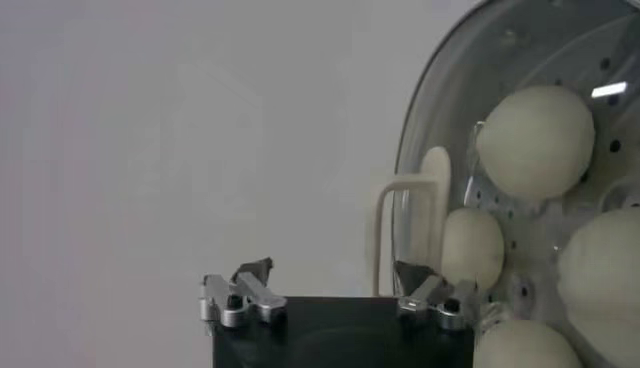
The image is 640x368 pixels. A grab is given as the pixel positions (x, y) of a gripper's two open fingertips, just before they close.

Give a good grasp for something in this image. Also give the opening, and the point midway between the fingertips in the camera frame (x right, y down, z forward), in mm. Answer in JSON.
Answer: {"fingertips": [[510, 201], [549, 78]], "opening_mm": 90, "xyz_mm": [149, -30, 235]}

